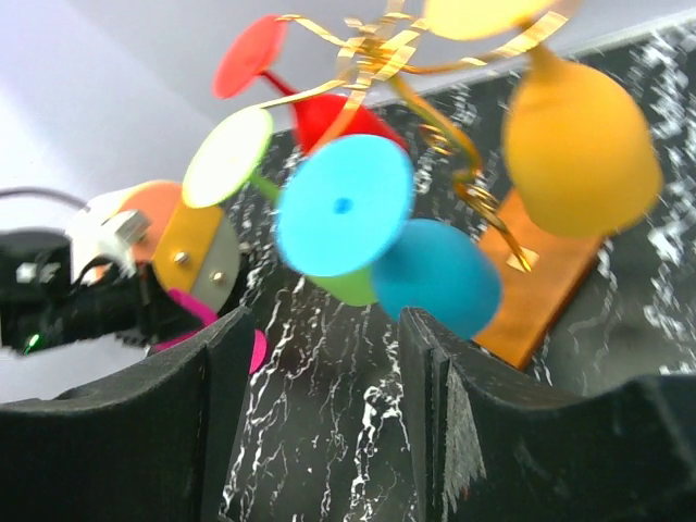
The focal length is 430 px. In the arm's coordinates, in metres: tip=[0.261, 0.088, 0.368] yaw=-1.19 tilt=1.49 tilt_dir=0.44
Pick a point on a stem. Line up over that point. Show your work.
Stem: at (272, 78)
Going straight down, the gripper lands at: (553, 457)
Gap right in the image ≈ -0.078 m
Gap up in the image ≈ 0.242 m
Image right, in the arm's axes = (cos(yaw), sin(yaw)) = (cos(-1.19), sin(-1.19)) = (0.372, -0.928)
Image up, in the arm's axes = (-sin(yaw), cos(yaw)) = (0.928, 0.372)
Move = gap right · image right + gap up · image up = -0.078 · (0.372, -0.928) + 0.242 · (0.928, 0.372) = (0.196, 0.162) m
Target = tip + move = (0.261, 0.088) + (0.196, 0.162) = (0.457, 0.250) m
Distance to move = √(0.196² + 0.162²) = 0.254 m
Already lined up (within 0.02 m)? 0.254 ≥ 0.02, so no
